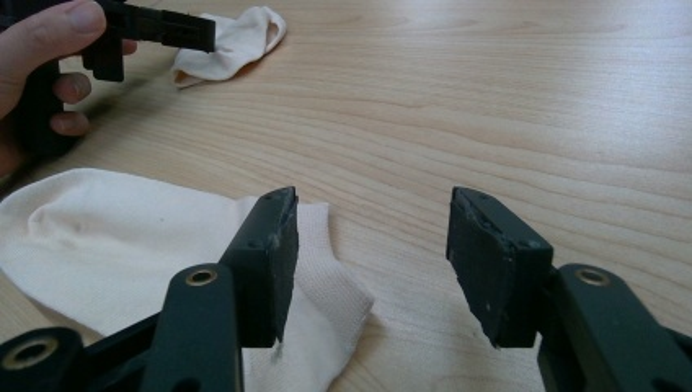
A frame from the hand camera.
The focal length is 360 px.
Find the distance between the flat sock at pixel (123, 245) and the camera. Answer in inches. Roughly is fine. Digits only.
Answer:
7
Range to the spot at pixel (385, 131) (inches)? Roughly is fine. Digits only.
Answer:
8
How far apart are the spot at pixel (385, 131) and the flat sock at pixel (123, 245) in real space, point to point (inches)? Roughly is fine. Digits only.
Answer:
6
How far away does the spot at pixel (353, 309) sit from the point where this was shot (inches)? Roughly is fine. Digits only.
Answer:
5
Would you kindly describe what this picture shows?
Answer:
Black gripper jaws are open over a table with a pale sock lying by the left jaw, while a hand at the upper left holds another black device near a crumpled piece of pale cloth.
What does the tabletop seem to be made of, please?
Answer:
It seems to be made of light-coloured wood or a wood-effect material.
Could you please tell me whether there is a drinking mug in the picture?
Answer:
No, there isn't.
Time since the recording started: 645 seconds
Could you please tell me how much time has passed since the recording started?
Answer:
645 seconds have passed since the recording started.
